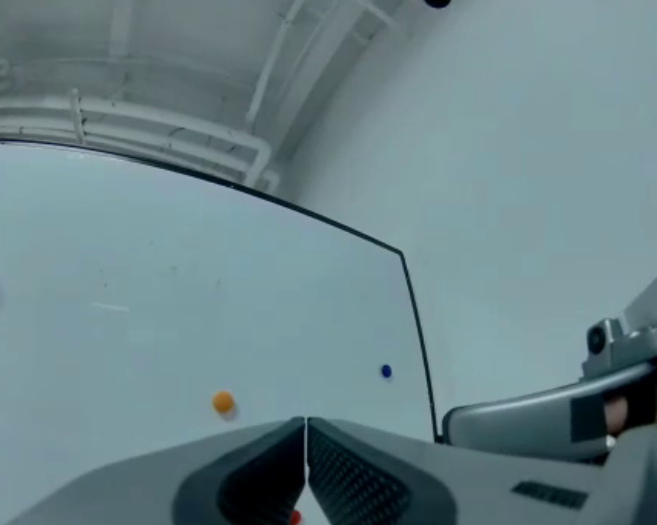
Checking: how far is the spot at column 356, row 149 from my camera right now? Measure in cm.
Depth: 127 centimetres.

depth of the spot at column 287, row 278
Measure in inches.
That's 17 inches.

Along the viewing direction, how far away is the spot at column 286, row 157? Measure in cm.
216 centimetres.

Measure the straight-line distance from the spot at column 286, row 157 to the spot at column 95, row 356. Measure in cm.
That's roughly 228 centimetres.

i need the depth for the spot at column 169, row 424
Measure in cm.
Around 21 centimetres.

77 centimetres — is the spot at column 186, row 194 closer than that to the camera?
yes

